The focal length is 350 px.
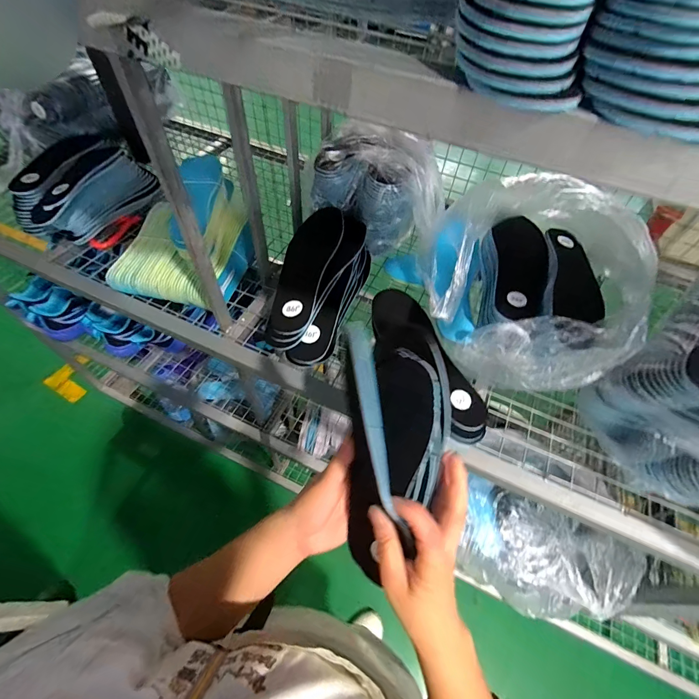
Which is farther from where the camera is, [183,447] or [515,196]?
[183,447]

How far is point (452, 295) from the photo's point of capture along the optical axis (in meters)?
0.480

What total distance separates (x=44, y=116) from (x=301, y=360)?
0.749 metres

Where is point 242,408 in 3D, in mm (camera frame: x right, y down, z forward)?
(-259, 143, 858)

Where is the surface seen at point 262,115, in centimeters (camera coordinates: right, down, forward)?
(-10.8, -29.0, 43.7)

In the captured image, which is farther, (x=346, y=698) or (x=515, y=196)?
(x=515, y=196)

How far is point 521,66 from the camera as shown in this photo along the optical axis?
0.146 metres

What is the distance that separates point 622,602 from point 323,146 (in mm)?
880

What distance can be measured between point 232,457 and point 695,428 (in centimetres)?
110.8

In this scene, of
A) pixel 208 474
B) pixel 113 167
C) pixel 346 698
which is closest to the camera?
pixel 346 698

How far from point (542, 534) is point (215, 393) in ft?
2.775

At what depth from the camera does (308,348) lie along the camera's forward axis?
1.500ft

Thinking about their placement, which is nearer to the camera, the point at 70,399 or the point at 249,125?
the point at 249,125

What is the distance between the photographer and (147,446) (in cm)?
128.3

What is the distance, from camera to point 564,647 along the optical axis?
1.056 m

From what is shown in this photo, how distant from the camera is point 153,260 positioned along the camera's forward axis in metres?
0.534

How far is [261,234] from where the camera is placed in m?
0.531

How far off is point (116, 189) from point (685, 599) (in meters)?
1.112

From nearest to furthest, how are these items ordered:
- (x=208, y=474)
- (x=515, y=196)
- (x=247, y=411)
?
(x=515, y=196), (x=247, y=411), (x=208, y=474)

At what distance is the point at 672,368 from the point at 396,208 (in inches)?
15.83

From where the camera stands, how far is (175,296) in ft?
1.717

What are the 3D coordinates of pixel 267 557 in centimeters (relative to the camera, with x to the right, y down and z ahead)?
(-7.4, 18.8, 31.9)

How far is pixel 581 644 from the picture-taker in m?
1.051
